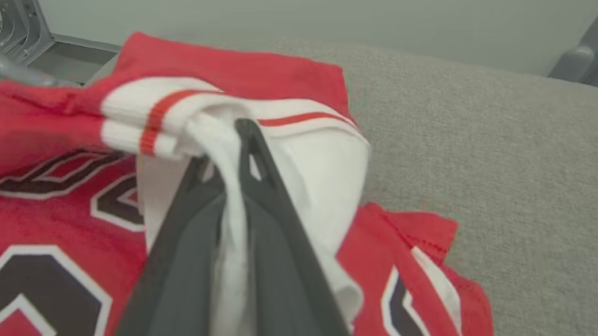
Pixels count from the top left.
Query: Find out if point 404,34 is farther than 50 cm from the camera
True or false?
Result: True
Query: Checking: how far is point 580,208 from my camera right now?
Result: Roughly 0.246 m.
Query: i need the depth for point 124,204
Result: Somewhere near 0.123 m.
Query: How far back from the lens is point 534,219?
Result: Point 534,219 sits about 0.236 m away.
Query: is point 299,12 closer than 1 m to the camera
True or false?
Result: True
